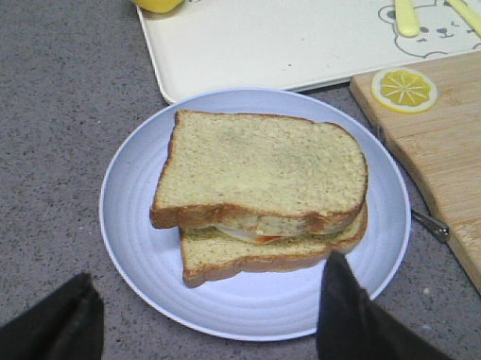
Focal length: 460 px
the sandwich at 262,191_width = 14 centimetres
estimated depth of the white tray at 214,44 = 49 centimetres
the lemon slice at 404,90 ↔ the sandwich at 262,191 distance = 20 centimetres
